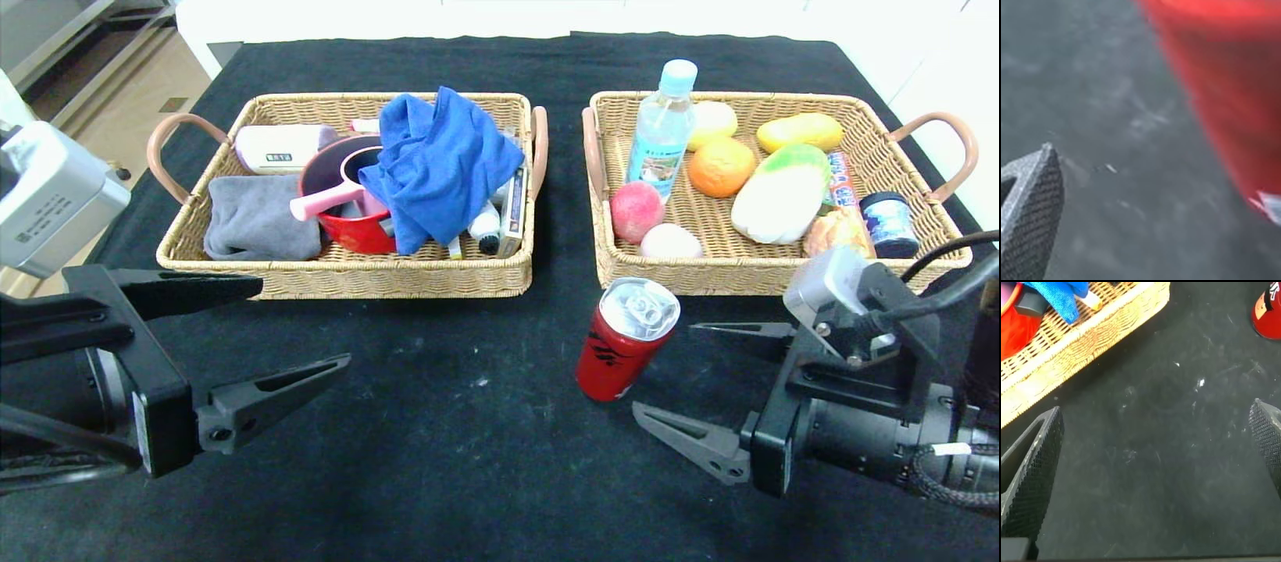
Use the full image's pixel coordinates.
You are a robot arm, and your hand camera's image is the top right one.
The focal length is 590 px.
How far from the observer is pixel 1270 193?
0.173m

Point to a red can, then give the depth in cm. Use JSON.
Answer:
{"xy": [1272, 31], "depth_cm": 9.1}

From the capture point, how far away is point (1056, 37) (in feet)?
0.923

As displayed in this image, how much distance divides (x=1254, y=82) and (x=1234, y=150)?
45mm

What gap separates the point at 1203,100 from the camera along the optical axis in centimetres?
12.9

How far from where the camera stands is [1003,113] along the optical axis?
0.274m

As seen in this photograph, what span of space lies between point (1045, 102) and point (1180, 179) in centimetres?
7.3

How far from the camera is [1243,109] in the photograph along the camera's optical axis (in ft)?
0.391

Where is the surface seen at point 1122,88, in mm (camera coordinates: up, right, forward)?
(21, -7, 260)

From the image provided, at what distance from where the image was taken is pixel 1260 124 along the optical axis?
0.123 m

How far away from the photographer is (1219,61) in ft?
0.340

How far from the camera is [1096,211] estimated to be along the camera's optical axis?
9.48 inches

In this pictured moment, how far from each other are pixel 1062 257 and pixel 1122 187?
0.036 metres

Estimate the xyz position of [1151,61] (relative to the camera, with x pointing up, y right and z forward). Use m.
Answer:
(0.033, 0.005, 0.260)
